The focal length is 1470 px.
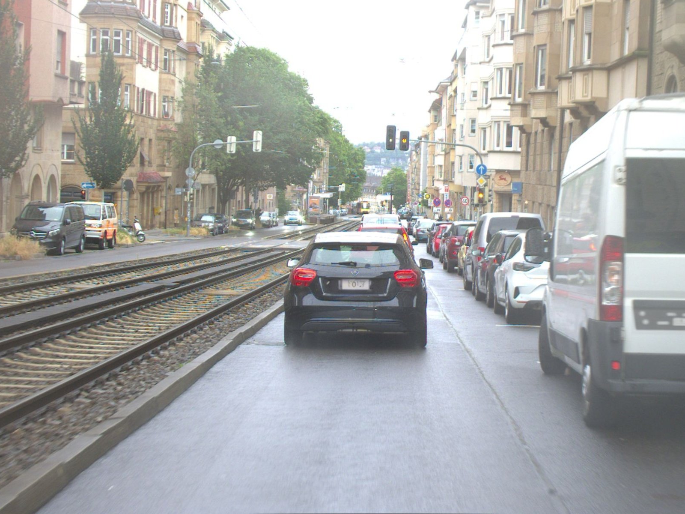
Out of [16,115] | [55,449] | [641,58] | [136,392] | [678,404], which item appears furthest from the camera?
[16,115]

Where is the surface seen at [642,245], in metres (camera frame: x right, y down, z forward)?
(2.12, -0.08, 10.30)

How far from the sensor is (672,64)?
1414 inches

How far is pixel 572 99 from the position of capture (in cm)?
4944

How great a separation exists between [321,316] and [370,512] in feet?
31.2

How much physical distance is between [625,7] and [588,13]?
14.3ft

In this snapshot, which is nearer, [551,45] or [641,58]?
[641,58]

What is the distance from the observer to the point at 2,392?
44.6ft

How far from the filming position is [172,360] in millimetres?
16915

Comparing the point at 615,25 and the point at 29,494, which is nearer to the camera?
the point at 29,494

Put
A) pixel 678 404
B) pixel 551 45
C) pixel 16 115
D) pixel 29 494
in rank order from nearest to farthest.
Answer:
1. pixel 29 494
2. pixel 678 404
3. pixel 16 115
4. pixel 551 45

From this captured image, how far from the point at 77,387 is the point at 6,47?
1438 inches

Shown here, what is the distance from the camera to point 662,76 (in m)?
39.2

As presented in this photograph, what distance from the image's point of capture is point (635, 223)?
1030 cm

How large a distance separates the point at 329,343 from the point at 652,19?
24349mm

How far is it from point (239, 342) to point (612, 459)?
384 inches

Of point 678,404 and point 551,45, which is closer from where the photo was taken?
point 678,404

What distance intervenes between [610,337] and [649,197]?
1.02 meters

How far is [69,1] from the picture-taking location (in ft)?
220

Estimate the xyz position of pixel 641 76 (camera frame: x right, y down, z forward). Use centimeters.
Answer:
(836, -499, 4081)

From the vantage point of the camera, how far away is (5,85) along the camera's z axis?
4825 cm

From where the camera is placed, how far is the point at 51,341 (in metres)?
17.9

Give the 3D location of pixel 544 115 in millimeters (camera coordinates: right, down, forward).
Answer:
(9477, -6576, 68597)
